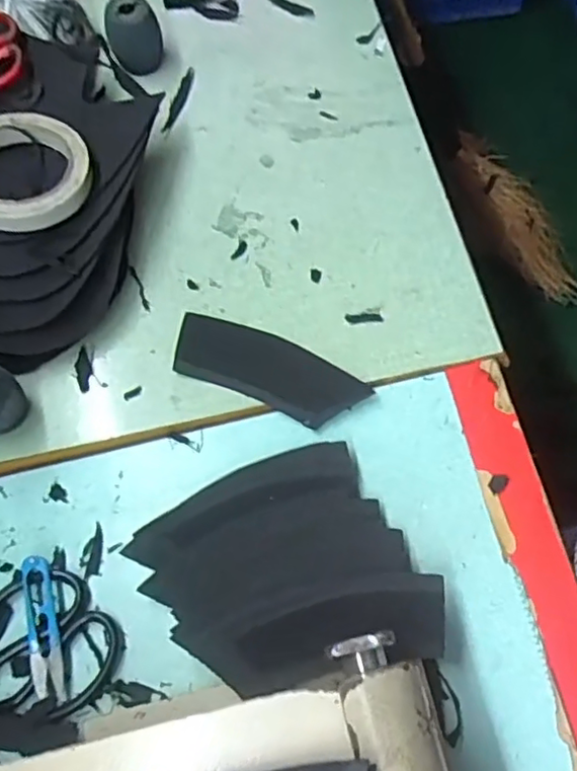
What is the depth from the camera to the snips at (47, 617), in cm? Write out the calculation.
Edges: (35, 556), (50, 695)
True size across the view ~ 9.9 cm
Apparent size = sqrt((50 - 35)**2 + (695 - 556)**2) = 140 px
Focal length ~ 620 px
Depth = focal length * true size / apparent size = 620 * 9.9 / 140 = 43.8 cm
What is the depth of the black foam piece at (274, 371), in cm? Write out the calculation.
Edges: (182, 319), (370, 397)
True size across the view ~ 16.3 cm
Apparent size = sqrt((370 - 182)**2 + (397 - 319)**2) = 204 px
Depth = focal length * true size / apparent size = 620 * 16.3 / 204 = 49.5 cm
